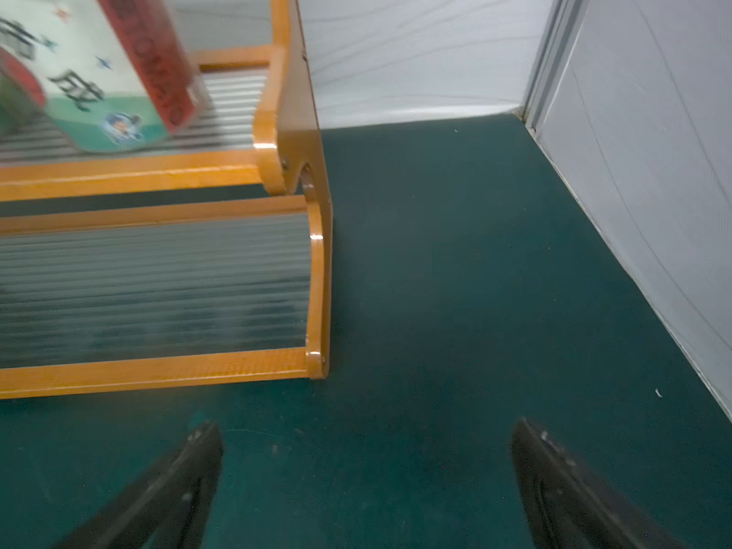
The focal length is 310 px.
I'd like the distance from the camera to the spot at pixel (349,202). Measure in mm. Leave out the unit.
377
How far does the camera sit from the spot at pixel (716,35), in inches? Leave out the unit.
10.1
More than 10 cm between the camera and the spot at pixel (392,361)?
Yes.
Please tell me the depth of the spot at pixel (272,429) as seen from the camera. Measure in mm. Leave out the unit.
232
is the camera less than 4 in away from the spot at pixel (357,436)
No.
